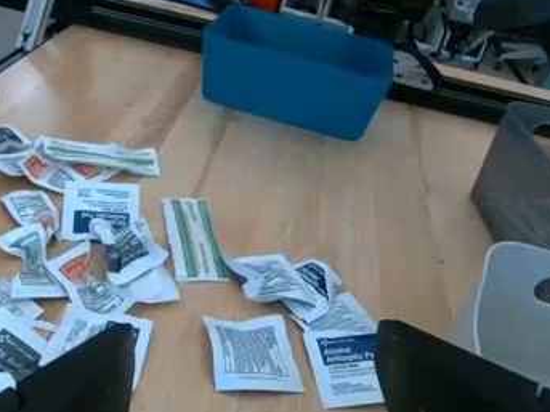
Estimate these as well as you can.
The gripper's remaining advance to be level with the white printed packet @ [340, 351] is 16 centimetres.
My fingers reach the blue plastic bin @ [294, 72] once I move 7 centimetres to the right, 4 centimetres up and 42 centimetres forward.
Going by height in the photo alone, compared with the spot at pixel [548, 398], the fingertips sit higher.
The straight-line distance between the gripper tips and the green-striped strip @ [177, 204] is 28 centimetres.
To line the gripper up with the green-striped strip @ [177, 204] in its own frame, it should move 3 centimetres to the left and 5 centimetres down.
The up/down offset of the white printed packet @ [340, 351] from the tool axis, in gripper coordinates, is 10 centimetres down.
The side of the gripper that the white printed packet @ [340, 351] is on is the right.
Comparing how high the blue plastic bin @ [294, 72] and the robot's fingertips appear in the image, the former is higher.
